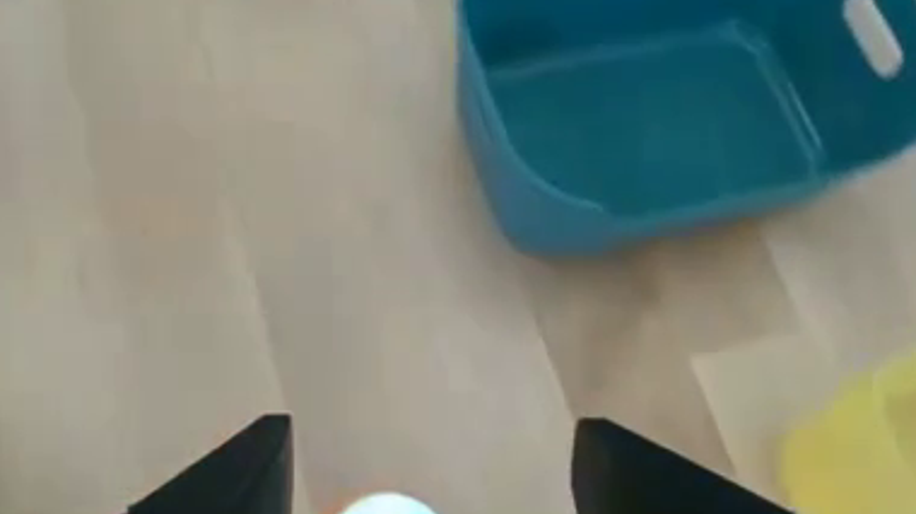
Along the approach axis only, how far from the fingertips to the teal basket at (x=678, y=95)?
Approx. 22.8 centimetres.
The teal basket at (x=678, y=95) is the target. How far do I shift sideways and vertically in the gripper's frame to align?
Right 11.3 centimetres / up 3.0 centimetres.
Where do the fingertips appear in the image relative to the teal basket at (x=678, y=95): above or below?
Below.
